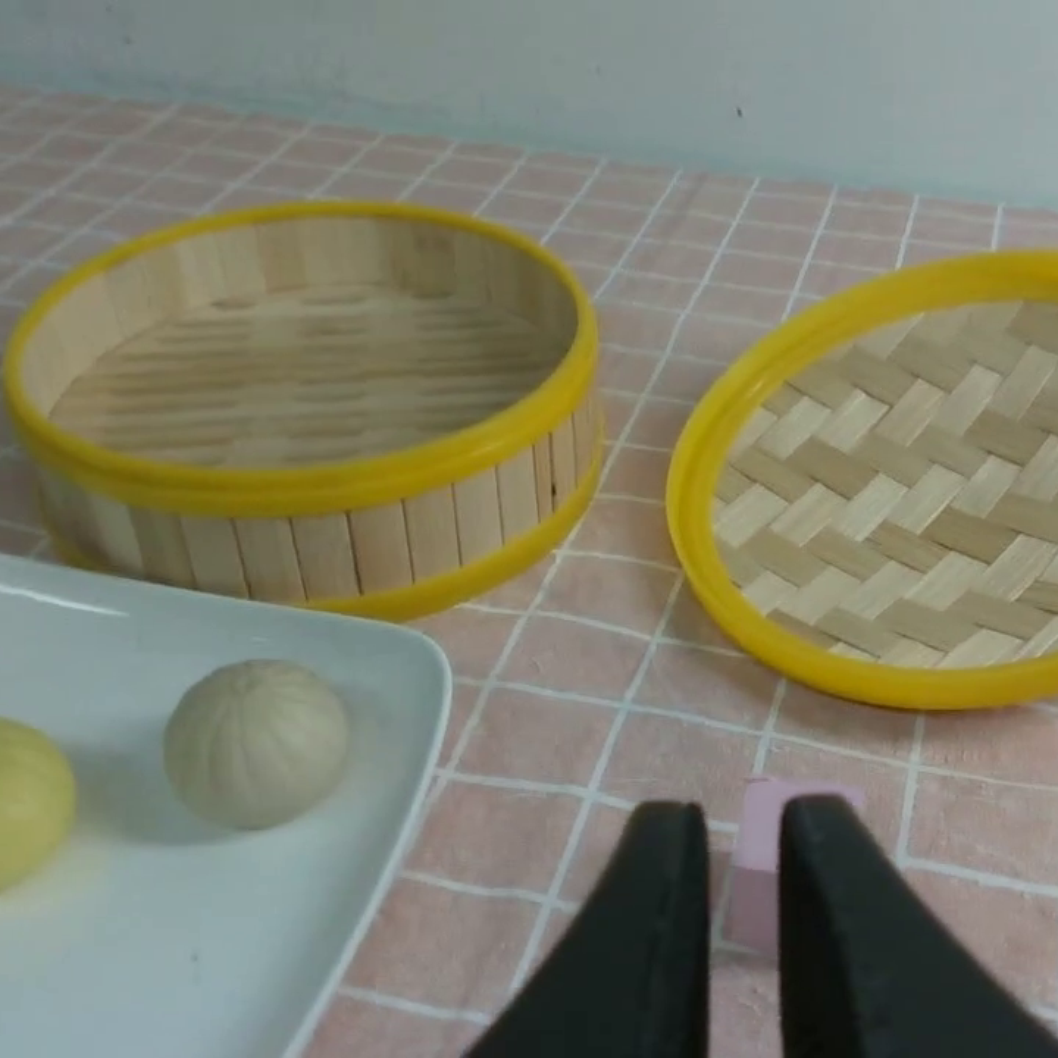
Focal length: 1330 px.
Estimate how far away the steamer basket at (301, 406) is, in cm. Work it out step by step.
Real size ~ 22.6 cm
Edge pixels: (7, 353), (603, 443)
Apparent size = sqrt((603 - 7)**2 + (443 - 353)**2) = 603 px
Depth = focal length * real size / apparent size = 1330 * 22.6 / 603 = 49.8 cm
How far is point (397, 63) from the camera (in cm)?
83.5
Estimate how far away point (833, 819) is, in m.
0.110
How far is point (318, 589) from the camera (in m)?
0.465
